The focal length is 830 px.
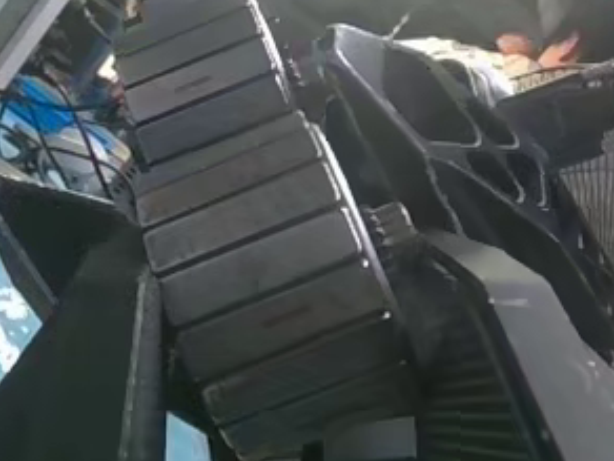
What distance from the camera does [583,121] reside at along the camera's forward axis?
18.4 cm

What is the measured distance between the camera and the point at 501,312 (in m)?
0.075

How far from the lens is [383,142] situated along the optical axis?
129 millimetres

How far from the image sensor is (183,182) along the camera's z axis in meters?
0.094

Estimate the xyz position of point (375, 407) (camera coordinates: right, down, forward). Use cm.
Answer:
(0.7, 1.9, 9.3)

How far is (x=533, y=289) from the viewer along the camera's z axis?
8.0 cm

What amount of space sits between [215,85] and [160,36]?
0.047 ft

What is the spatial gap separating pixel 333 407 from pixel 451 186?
54 millimetres

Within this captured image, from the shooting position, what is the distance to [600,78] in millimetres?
184

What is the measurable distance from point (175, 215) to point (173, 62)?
0.027m

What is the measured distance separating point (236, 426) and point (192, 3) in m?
0.060

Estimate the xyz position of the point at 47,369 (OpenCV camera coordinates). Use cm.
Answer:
(-2.2, 1.2, 6.9)

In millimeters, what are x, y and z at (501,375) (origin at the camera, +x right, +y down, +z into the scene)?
(16, 12, 71)

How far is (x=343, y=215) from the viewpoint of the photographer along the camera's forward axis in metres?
0.090

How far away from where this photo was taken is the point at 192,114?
101 millimetres

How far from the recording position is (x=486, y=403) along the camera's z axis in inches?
2.88
